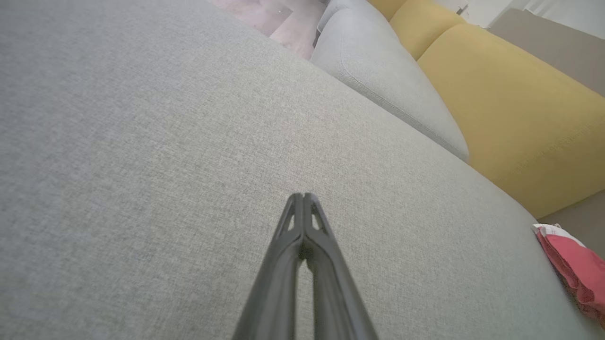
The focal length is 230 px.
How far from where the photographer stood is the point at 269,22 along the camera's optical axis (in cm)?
155.9

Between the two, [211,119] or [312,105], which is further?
[312,105]

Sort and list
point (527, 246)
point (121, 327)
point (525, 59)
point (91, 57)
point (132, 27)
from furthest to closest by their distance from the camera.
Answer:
point (525, 59), point (527, 246), point (132, 27), point (91, 57), point (121, 327)

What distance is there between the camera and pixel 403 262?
0.206 meters

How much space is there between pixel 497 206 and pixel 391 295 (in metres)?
0.361

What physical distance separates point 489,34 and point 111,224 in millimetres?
1585

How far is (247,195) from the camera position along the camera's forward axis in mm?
169

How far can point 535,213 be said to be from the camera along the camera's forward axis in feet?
2.472

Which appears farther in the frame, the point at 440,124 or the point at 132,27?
the point at 440,124

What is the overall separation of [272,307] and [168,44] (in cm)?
27.3

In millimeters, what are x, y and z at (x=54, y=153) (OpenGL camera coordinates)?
(-143, 15, -126)

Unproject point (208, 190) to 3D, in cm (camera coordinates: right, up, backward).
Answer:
(-6.4, -0.7, -15.7)

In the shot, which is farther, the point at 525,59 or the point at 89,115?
the point at 525,59

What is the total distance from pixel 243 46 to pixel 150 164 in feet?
0.740

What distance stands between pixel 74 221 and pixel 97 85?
106 mm

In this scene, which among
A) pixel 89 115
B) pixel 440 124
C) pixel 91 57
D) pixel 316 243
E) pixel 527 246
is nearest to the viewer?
pixel 316 243

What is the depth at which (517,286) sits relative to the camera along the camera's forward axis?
0.279 m

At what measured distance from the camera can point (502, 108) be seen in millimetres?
779

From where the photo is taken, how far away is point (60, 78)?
0.499ft

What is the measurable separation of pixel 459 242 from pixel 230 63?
33.2 centimetres

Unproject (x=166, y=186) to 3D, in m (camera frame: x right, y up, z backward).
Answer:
(-0.087, -0.004, -0.146)

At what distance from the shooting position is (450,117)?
32.85 inches

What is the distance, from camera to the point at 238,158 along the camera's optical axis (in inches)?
7.18
